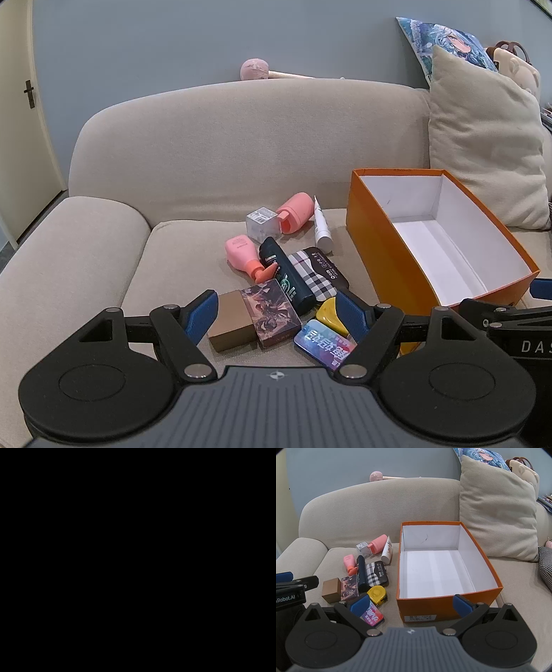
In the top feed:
distant one of the plaid case at (316, 274), the colourful card pack at (325, 342) = the plaid case
closer to viewer the dark bottle at (288, 276) vs the white tube at (321, 225) = the dark bottle
the picture-printed box at (272, 311) depth value = 0.315 metres
d(the picture-printed box at (272, 311), pixel (76, 162)) = 0.607 metres
direct distance pixel (320, 74)–the brown box at (228, 326) = 0.652 metres
